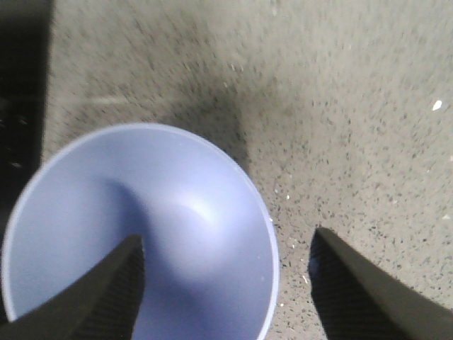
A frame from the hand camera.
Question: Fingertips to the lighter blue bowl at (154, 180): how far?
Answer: about 13.6 centimetres

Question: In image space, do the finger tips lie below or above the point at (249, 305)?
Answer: above

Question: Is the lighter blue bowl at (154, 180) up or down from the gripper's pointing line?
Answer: down

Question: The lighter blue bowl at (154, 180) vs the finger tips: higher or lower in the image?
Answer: higher

